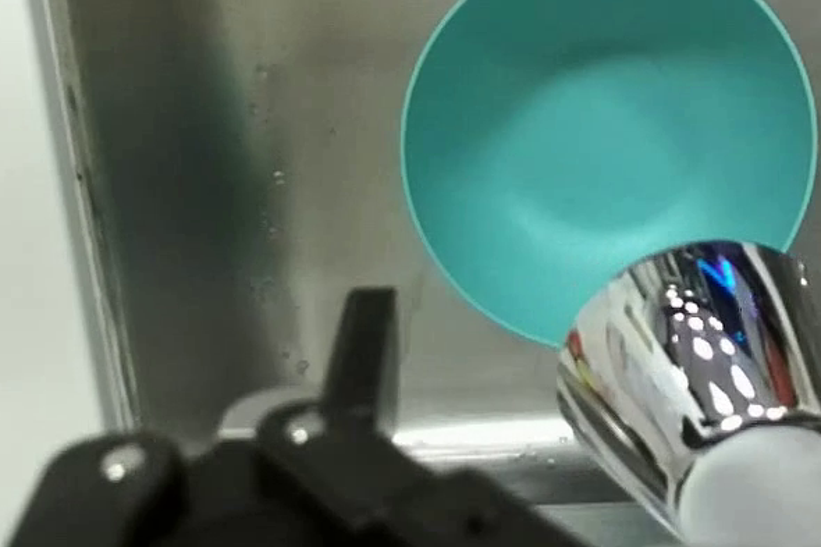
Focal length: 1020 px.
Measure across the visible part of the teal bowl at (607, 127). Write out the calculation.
Physical size ≈ 16.9 cm
Edges: (409, 207), (791, 43)
Size in pixels = √((791 - 409)² + (207 - 43)²) = 416 px
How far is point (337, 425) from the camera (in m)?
0.12
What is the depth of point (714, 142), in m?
0.47
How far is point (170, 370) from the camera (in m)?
0.43
